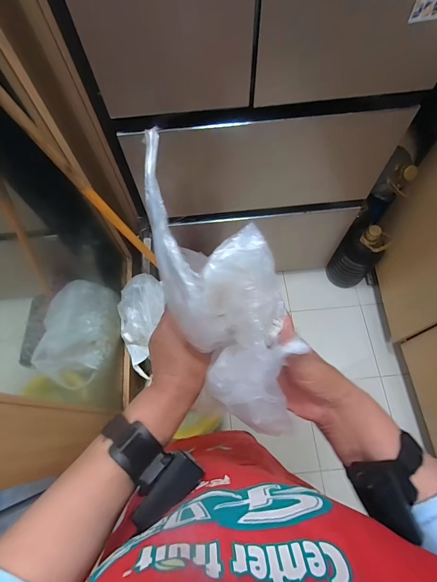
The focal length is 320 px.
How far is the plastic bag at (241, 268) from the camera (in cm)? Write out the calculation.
Edge pixels: (154, 128), (274, 435)
Physical span ≈ 31.6 cm
Span in pixels = √((274 − 154)² + (435 − 128)²) = 330 px
Depth = focal length × physical span / span in pixels = 320 × 31.6 / 330 = 30.6 cm
